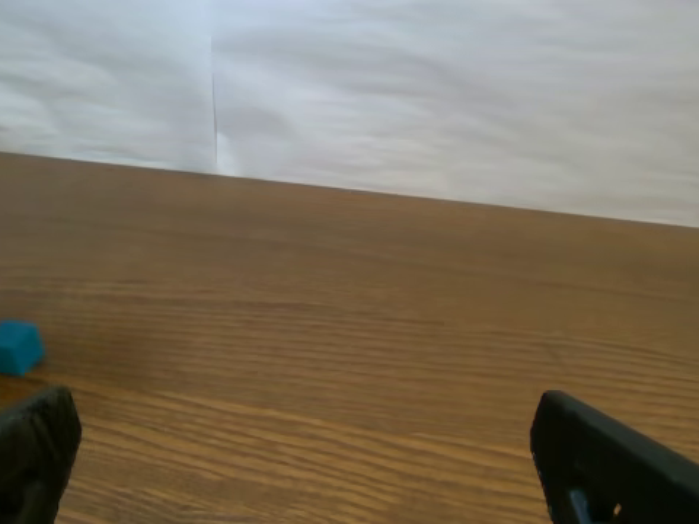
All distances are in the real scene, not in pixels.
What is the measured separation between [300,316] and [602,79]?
422mm

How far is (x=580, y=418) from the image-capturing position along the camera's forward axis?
0.288ft

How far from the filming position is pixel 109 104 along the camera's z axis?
608 mm

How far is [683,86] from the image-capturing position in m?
0.544

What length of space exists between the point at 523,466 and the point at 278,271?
0.262 m

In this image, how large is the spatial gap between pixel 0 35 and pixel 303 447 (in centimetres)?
65.0

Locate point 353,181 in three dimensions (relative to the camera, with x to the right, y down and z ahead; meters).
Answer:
(0.003, -0.106, 0.634)

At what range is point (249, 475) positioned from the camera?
0.271m

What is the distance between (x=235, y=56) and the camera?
22.11 inches

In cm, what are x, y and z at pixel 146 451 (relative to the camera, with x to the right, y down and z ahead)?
(-12.2, 11.5, 27.4)

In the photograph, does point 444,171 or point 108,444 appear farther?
point 444,171

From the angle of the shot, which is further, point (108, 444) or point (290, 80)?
point (290, 80)

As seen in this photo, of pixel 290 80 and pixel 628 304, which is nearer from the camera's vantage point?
pixel 628 304

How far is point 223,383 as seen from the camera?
12.93 inches

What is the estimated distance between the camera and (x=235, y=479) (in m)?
0.267

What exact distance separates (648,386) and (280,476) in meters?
0.284

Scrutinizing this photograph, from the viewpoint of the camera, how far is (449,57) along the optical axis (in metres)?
0.544
